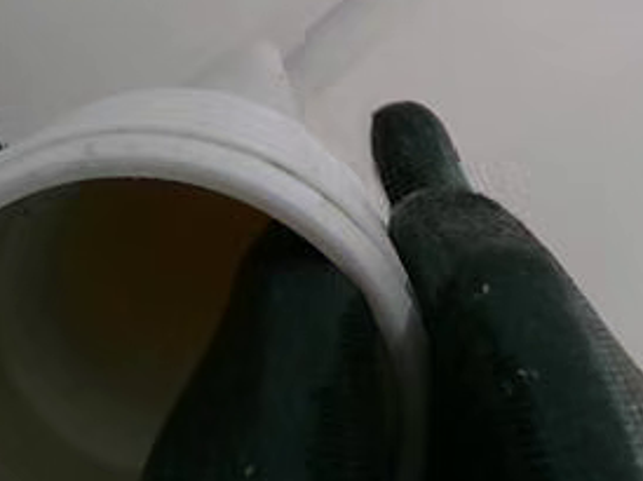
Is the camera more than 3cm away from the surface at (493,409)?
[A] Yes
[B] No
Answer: A
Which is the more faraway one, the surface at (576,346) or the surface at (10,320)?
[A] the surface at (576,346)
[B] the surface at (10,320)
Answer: B
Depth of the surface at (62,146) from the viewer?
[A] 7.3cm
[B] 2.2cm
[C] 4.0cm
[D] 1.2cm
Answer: A
